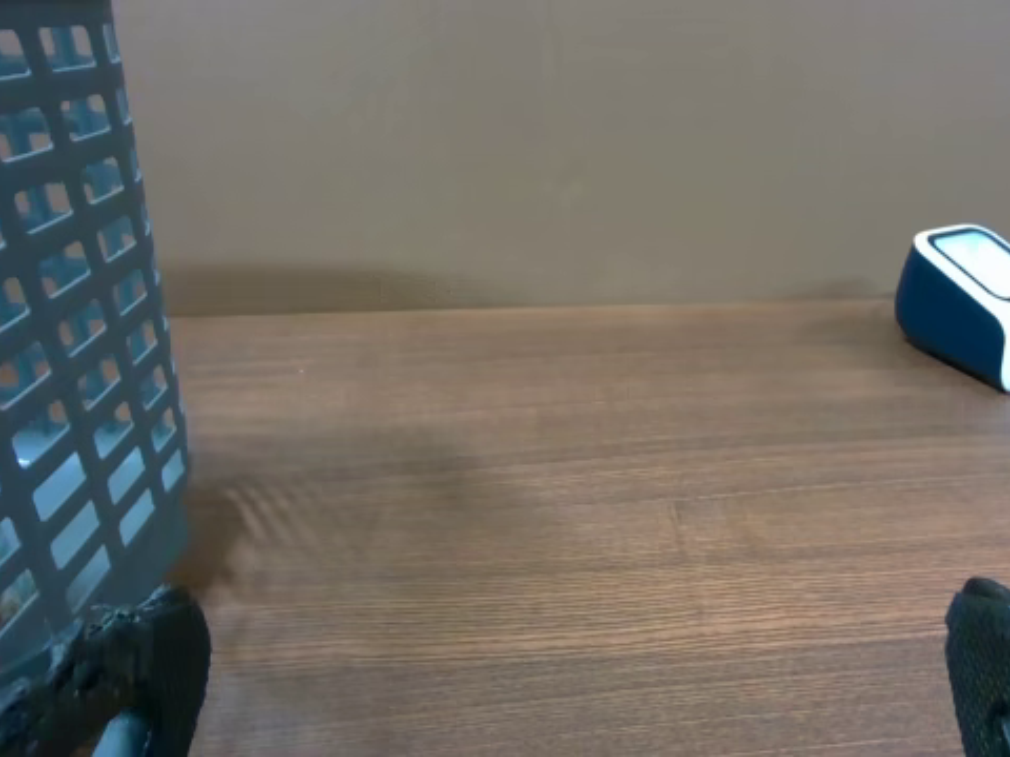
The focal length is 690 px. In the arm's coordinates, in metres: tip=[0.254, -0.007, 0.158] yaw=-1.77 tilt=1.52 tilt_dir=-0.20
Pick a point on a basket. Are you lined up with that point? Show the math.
Basket: pixel (47, 390)
Where the gripper would land if it went straight down: below the image
Gap right in the image ≈ -0.189 m
Gap up in the image ≈ 0.135 m
Image right, in the arm's axes = (cos(yaw), sin(yaw)) = (cos(-1.77), sin(-1.77)) = (-0.198, -0.980)
Image up, in the arm's axes = (-sin(yaw), cos(yaw)) = (0.980, -0.198)
Move = gap right × image right + gap up × image up = -0.189 × (-0.198, -0.980) + 0.135 × (0.980, -0.198) = (0.170, 0.158) m
Goal = tip + move = (0.254, -0.007) + (0.170, 0.158) = (0.424, 0.151) m
Distance to move = √(0.170² + 0.158²) = 0.232 m
Lined up (within 0.02 m)? 0.232 ≥ 0.02, so no
